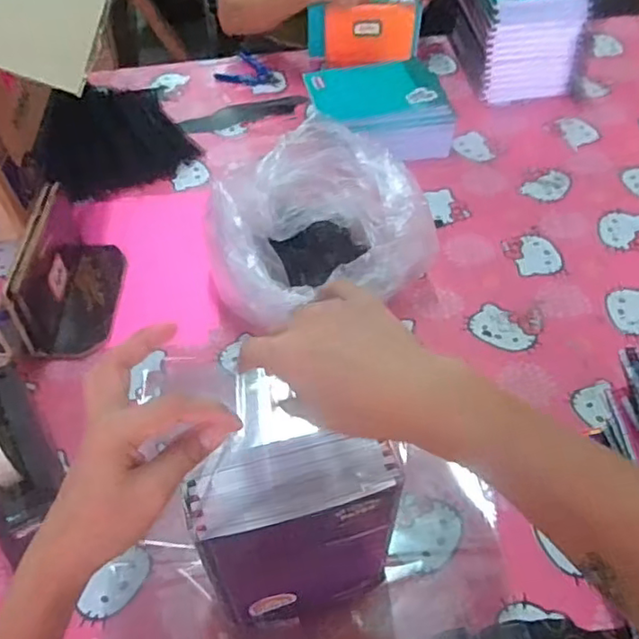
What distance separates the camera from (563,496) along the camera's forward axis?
1.049 feet

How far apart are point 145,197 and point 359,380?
0.748 m

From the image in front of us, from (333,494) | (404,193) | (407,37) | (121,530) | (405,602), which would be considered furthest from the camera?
(407,37)

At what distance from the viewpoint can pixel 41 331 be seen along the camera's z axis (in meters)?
0.752

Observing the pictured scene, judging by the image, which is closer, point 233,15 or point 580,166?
point 580,166

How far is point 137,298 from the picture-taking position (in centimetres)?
85.0

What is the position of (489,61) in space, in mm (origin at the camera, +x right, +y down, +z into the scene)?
(284, -432, 1109)

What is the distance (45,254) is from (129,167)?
12.60 inches

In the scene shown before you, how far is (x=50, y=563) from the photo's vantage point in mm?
328

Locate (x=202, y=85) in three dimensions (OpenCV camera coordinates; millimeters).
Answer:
(-226, -442, 1215)

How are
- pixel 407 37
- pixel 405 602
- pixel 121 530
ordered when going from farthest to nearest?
pixel 407 37 > pixel 405 602 > pixel 121 530

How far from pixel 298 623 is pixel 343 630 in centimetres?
4.3

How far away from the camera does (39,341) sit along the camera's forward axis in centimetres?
75.7

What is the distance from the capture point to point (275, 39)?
1.522 metres

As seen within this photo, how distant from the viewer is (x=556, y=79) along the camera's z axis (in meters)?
1.143

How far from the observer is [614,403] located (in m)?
0.566

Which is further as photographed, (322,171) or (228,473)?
(322,171)

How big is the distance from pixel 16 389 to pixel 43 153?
521mm

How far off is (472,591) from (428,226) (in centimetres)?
42.6

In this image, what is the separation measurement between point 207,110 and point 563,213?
646 millimetres

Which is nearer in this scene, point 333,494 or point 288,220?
point 333,494

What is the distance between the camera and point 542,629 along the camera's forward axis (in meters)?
0.574

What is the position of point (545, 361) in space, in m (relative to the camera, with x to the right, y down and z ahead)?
(0.277, 0.054, 0.781)
